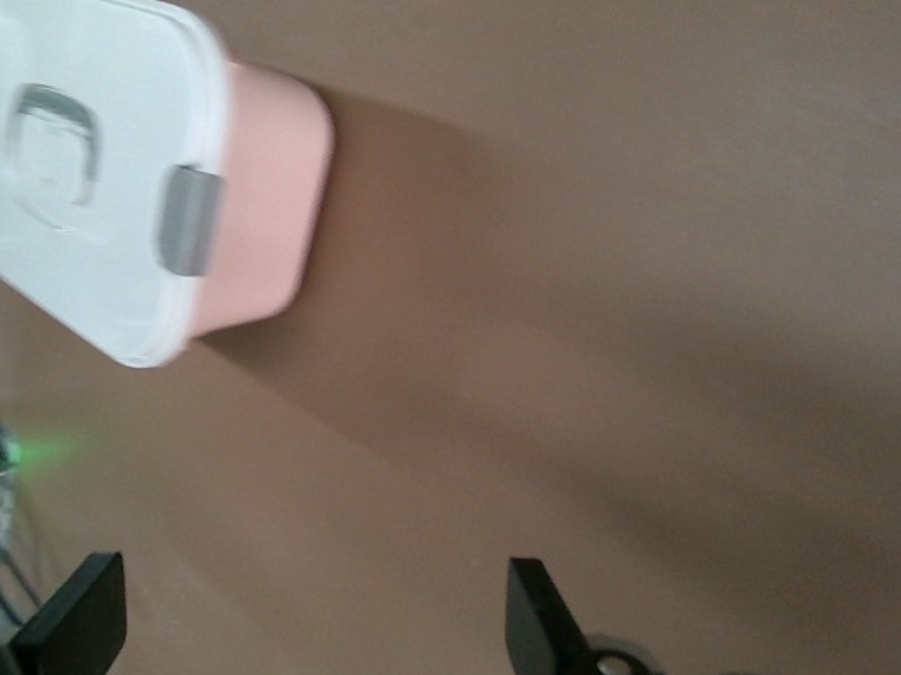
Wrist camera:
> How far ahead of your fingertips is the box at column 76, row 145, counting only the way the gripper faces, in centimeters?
The box at column 76, row 145 is 31.6 centimeters ahead.
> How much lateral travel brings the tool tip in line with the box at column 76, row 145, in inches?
Maybe 7.5 inches to the left.
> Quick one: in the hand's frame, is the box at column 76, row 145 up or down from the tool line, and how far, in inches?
You'd move 6.2 inches up.
